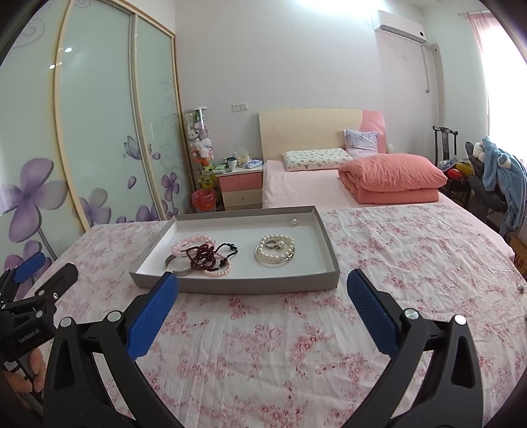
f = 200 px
- distance the pearl coil seen at (275, 254) to the grey tray seen at (237, 285) (inches): 4.2
- estimated depth of the floral cloth seen at (379, 263) (inches): 11.3
- the pearl coil seen at (275, 254) aperture needed (inches): 2.7
- the pearl coil seen at (275, 254) distance to camera (inches): 13.7
- depth at the grey tray seen at (237, 285) (inches): 10.2
